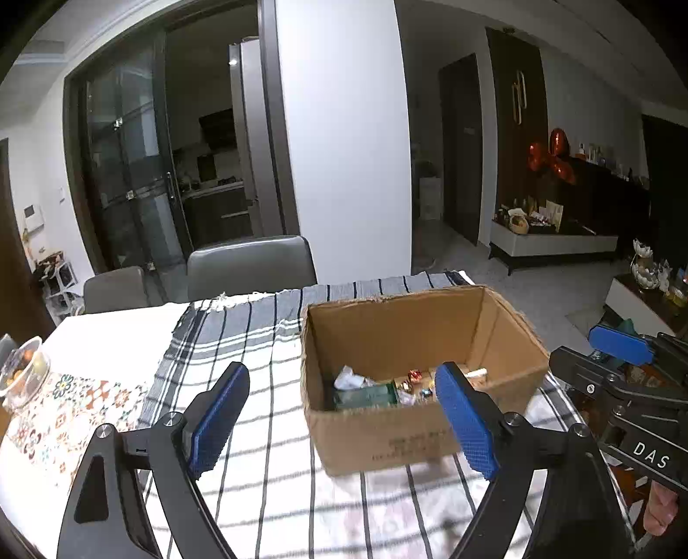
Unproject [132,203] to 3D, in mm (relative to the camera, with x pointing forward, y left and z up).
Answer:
(1220, 1299, 492)

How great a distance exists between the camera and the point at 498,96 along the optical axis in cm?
163.2

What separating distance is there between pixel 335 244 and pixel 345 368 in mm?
1110

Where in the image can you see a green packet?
(367,395)

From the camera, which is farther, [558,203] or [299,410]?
[558,203]

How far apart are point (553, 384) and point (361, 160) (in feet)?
3.914

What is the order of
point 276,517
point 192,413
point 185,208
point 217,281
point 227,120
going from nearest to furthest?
point 192,413, point 276,517, point 217,281, point 227,120, point 185,208

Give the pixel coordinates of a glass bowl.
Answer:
(21, 367)

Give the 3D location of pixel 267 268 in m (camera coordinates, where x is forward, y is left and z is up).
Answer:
(0.667, 0.195, 0.028)

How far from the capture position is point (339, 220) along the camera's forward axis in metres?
1.347

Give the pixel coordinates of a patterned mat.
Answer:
(67, 411)

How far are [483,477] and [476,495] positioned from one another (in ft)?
0.083

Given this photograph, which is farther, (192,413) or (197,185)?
(197,185)

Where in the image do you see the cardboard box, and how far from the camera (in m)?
(415, 415), 0.182 m

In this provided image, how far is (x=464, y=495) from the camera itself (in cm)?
20.1

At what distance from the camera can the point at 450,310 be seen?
1.014 ft

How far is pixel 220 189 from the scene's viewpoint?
2.912 metres

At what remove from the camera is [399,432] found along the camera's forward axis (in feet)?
0.632

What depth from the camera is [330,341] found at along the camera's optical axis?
12.53 inches

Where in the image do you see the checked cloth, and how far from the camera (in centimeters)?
(241,345), 46.9 centimeters

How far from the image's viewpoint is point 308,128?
1113 mm

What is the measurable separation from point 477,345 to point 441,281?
0.295 meters
